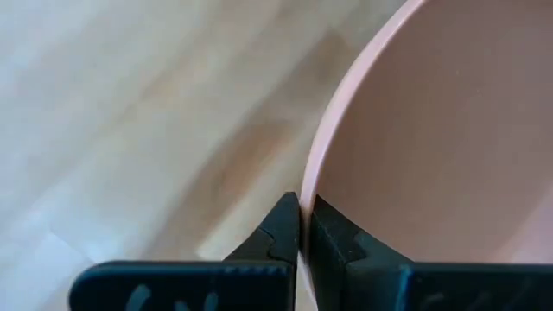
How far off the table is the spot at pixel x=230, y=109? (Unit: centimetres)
About 0.0 cm

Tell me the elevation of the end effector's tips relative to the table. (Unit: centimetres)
About 12.7 cm

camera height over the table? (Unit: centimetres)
About 23.0 cm

